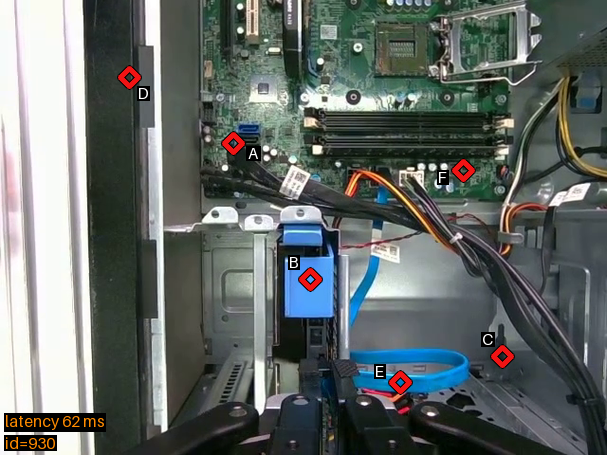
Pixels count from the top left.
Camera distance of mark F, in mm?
Roughly 300 mm from the viewpoint.

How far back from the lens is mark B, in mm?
161 mm or so.

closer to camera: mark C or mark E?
Going with mark E.

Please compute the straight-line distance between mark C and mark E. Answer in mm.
Close to 214 mm.

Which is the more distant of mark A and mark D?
Mark A is further away.

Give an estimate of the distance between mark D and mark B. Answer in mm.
Straight line: 107 mm.

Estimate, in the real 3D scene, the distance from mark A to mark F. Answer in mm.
I get 184 mm.

